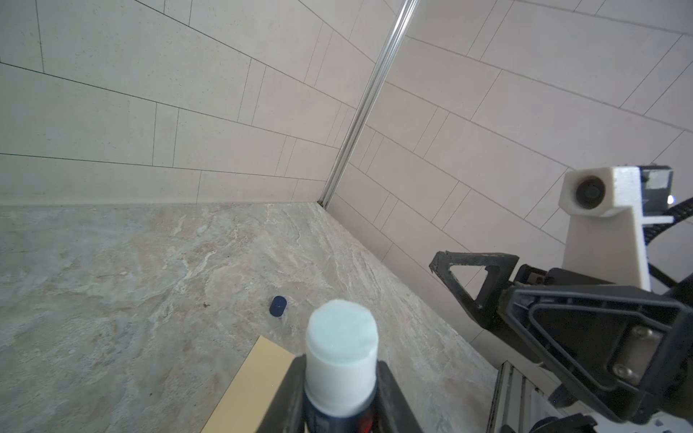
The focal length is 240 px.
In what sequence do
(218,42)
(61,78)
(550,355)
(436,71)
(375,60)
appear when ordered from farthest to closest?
(375,60) > (436,71) > (218,42) > (61,78) > (550,355)

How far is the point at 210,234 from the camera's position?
0.528 meters

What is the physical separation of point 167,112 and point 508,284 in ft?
2.003

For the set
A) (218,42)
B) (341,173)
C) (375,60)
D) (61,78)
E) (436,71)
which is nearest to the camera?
(61,78)

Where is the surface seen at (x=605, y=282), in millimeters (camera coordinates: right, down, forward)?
(178, 32, 158)

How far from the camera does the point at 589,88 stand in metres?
0.504

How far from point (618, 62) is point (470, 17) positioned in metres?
0.321

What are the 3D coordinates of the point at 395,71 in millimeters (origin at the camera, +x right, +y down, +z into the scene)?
(187, -457, 747)

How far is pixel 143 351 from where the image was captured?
30.8 cm

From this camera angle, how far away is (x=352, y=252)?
72.5 centimetres

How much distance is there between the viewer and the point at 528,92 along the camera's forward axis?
22.14 inches

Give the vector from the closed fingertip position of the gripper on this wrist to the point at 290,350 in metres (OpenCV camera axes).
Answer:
(-0.072, 0.133, 0.300)

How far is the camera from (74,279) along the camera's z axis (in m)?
0.338

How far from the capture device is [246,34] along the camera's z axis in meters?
0.491

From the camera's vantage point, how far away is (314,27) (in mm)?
569

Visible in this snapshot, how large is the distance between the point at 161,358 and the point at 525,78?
862 millimetres

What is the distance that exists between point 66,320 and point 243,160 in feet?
1.486

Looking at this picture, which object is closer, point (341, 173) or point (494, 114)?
point (494, 114)

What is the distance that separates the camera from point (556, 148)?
54.2 centimetres

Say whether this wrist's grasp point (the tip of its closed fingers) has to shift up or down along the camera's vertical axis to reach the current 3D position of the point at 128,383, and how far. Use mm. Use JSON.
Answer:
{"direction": "down", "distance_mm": 113}

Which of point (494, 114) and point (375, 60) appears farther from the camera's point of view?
point (375, 60)

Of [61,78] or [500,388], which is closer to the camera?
[61,78]

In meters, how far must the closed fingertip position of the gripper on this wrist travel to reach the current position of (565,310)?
0.150

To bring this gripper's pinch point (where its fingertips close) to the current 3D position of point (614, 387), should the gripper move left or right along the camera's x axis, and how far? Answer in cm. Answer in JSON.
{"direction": "right", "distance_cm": 14.6}

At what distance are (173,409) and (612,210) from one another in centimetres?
43.7

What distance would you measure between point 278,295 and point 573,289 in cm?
39.6

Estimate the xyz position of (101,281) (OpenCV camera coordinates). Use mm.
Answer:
(-340, 69, 351)
